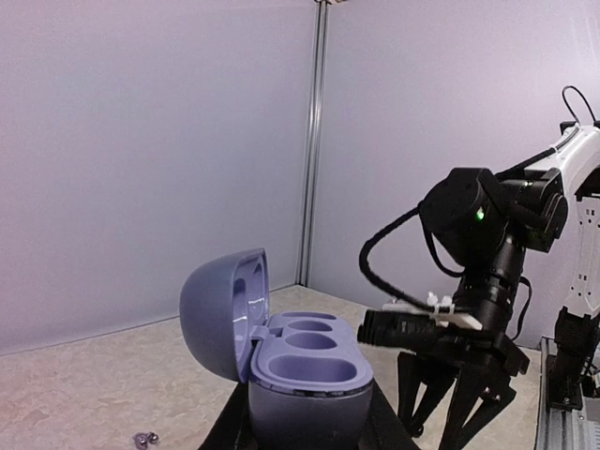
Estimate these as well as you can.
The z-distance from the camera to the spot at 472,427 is 20 centimeters.
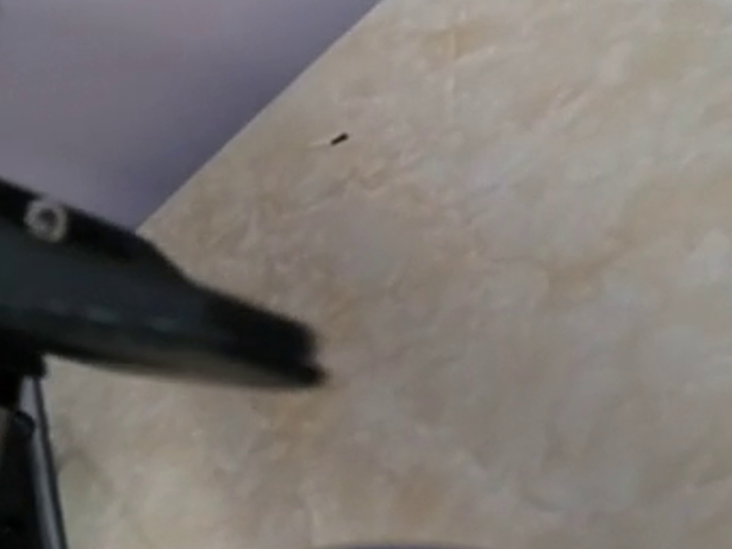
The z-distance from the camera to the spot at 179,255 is 61 centimeters.
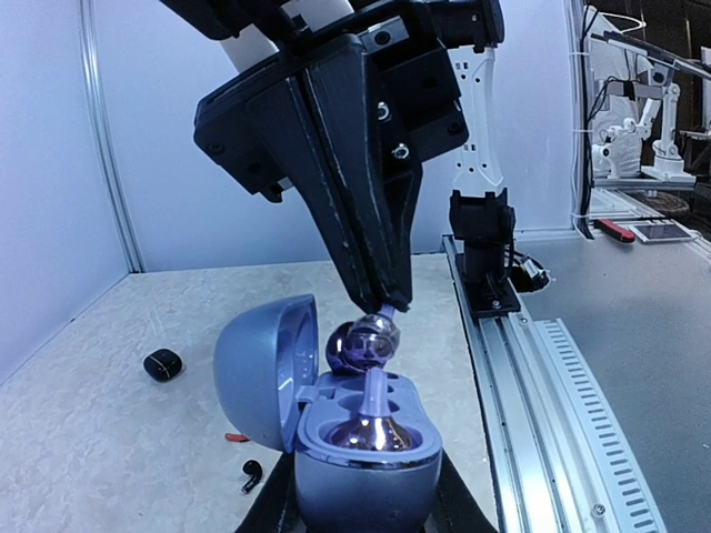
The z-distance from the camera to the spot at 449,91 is 14 centimeters.
